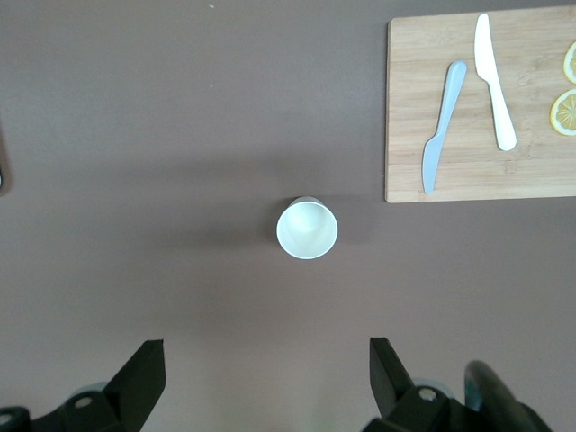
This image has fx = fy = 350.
the cup near <307, 229> offset from gripper (L/R) (centimetres; use signs: + is right): +4
end effector to the cup near <307, 229> axial (centimetres): 34
